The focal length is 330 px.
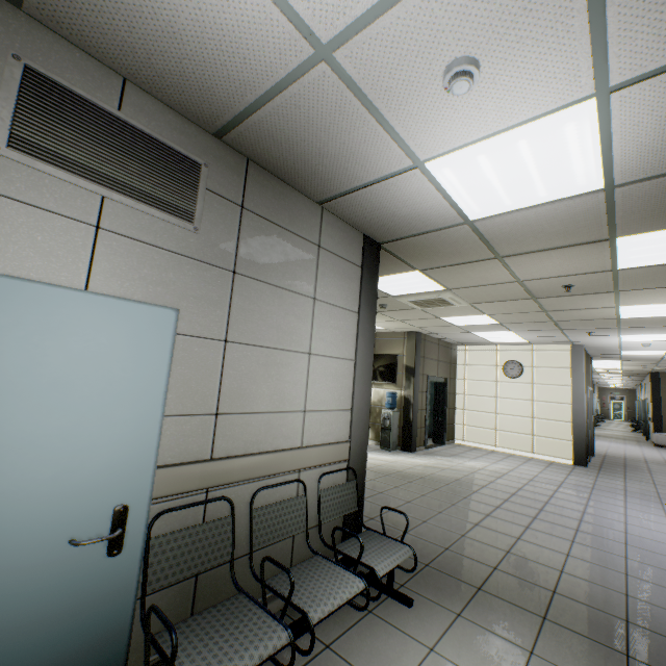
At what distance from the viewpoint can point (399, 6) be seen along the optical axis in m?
1.38

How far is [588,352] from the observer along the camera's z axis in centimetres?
1071

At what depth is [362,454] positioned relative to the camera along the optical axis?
3.36m

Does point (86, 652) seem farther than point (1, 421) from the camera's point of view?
Yes

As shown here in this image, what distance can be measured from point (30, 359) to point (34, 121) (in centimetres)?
111

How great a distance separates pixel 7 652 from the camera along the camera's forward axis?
1.30 m

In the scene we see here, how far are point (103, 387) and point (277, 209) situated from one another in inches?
69.5

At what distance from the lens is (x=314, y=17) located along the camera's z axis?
4.73 feet

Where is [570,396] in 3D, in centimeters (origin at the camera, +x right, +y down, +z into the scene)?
(667, 179, 934)

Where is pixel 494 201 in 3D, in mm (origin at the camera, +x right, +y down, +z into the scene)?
(1318, -1072, 2713)

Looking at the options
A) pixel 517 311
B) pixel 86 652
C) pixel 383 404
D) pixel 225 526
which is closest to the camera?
pixel 86 652

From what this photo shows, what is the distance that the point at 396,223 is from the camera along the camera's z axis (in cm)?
321

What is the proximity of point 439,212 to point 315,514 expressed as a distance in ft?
9.37

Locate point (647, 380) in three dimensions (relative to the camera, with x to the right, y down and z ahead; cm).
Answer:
(1603, 241, 1695)

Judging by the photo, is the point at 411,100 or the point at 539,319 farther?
the point at 539,319

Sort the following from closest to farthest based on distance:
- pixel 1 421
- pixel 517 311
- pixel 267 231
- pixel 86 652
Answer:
pixel 1 421, pixel 86 652, pixel 267 231, pixel 517 311

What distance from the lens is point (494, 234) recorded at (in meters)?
3.28

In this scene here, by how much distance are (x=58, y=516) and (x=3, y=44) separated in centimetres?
209

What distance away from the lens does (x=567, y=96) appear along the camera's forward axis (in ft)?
5.64

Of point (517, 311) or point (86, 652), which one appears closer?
point (86, 652)

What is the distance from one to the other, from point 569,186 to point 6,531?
373 cm

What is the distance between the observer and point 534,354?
33.0 feet

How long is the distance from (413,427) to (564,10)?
28.4ft
